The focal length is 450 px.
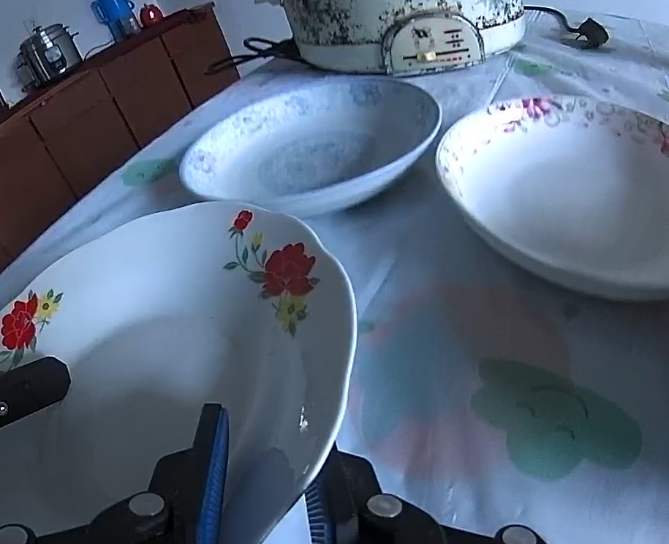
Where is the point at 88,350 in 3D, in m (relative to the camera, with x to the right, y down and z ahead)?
(-0.109, 0.034, 0.176)

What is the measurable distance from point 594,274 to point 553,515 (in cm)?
8.5

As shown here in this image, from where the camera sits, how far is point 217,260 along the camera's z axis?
0.586 feet

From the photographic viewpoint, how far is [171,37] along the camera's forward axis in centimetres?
193.1

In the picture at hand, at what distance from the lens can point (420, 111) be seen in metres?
0.28

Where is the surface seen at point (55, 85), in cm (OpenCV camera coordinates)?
(-114.0, -83.0, 152.5)

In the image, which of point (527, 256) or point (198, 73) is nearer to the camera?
point (527, 256)

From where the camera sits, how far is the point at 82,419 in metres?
0.15

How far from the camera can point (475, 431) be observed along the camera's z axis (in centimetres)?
14.7

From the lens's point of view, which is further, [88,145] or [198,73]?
[198,73]

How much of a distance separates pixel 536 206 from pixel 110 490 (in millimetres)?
240

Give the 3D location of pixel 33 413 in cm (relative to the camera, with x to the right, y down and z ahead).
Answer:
(-12.5, 5.9, 15.1)

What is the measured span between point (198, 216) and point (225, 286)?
3.5 cm

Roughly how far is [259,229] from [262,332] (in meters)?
0.04

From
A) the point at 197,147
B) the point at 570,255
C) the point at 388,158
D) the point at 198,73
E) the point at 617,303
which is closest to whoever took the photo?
the point at 617,303

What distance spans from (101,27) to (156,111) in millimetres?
696

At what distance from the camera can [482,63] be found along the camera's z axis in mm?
396

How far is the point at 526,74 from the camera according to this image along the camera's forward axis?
1.203ft

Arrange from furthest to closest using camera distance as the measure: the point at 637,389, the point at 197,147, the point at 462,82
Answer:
the point at 462,82
the point at 197,147
the point at 637,389

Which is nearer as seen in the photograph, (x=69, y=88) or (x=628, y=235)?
(x=628, y=235)

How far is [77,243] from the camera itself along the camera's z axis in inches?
12.24

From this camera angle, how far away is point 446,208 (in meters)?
0.24

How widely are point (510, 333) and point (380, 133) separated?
18.0 centimetres
